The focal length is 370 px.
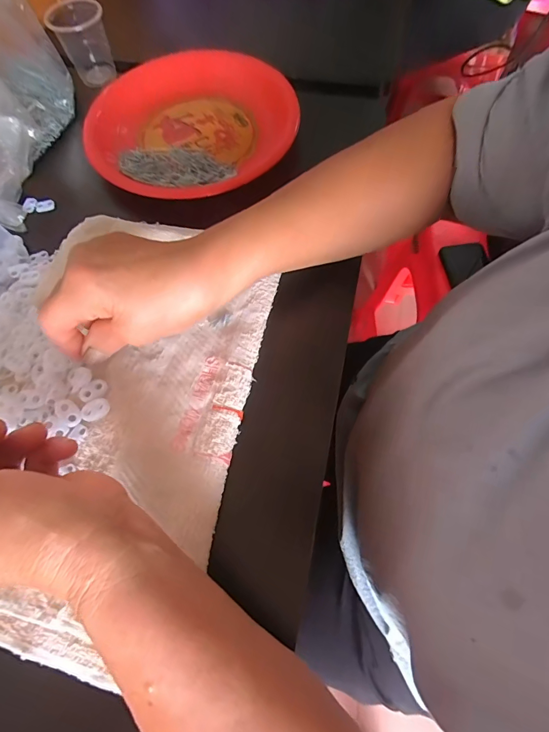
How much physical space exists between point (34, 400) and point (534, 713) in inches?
13.57

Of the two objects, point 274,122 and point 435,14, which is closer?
point 274,122

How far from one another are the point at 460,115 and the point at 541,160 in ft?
0.26

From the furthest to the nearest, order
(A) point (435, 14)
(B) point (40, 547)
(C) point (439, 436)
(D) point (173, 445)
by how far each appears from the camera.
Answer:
(A) point (435, 14)
(D) point (173, 445)
(C) point (439, 436)
(B) point (40, 547)

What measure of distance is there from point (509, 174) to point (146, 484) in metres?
0.32

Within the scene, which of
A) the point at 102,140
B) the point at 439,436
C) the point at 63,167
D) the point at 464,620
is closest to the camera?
the point at 464,620

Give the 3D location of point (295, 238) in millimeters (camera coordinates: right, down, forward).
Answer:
(15, -87, 254)

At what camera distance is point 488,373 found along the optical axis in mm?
213

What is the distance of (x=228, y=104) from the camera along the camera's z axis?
43.5 centimetres

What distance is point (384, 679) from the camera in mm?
360

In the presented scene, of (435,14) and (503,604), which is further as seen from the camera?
(435,14)

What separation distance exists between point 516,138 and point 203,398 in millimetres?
265

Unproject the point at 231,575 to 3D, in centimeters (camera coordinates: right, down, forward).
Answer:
(-3.3, 16.3, 29.0)

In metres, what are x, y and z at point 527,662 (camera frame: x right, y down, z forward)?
(0.111, 0.130, 0.163)

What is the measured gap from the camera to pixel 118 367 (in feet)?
1.00

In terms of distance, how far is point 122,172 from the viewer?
15.21 inches

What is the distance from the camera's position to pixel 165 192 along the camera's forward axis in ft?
1.20

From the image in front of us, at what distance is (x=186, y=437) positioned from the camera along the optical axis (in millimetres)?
283

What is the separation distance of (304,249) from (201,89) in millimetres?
321

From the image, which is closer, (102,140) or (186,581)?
(186,581)

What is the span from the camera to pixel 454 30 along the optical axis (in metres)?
0.92

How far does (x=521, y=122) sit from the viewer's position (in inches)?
8.44

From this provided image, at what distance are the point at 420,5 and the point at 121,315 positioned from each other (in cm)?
118.5
